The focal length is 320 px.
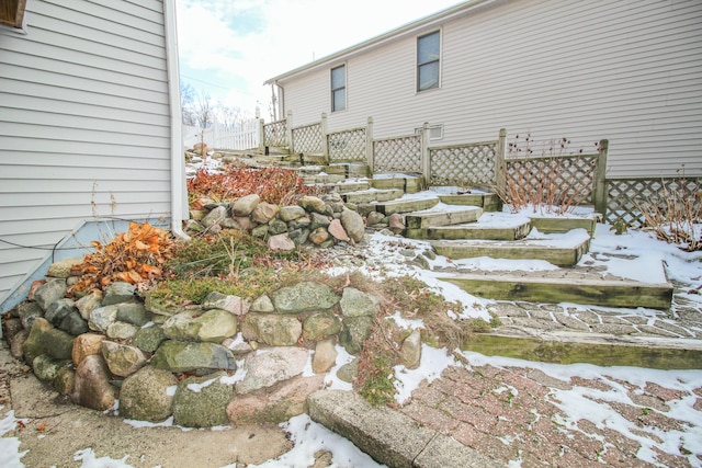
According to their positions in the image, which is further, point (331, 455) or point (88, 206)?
point (88, 206)

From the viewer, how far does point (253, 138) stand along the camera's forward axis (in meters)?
11.8

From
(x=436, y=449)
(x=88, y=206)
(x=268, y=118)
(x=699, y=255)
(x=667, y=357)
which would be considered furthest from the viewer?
(x=268, y=118)

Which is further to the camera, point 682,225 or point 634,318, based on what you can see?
point 682,225

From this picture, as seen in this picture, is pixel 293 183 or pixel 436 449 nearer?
pixel 436 449

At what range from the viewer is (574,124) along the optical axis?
22.5 ft

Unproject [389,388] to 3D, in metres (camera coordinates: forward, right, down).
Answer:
(1.86, 0.22, 0.89)

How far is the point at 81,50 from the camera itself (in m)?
2.96

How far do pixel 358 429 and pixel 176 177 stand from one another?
311 centimetres

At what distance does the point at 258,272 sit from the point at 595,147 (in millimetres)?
7430

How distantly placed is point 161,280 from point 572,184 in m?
6.15

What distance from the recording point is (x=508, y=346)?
2.14m

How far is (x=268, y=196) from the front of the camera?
3.95m

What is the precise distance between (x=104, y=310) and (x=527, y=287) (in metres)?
3.35

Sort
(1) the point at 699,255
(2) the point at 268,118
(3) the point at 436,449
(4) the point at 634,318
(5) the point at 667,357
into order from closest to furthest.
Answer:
(3) the point at 436,449 → (5) the point at 667,357 → (4) the point at 634,318 → (1) the point at 699,255 → (2) the point at 268,118

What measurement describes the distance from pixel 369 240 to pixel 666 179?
5103 millimetres

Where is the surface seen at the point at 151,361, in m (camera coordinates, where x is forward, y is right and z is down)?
(2.16, -1.33, 0.85)

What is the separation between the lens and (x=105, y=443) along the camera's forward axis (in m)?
1.86

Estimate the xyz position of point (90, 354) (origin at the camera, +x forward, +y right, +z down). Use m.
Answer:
(2.25, -1.82, 0.84)

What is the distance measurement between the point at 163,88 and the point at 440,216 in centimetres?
360

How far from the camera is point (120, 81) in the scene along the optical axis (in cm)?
317

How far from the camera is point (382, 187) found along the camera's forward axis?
21.4 feet

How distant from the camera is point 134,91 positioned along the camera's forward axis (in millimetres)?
3256
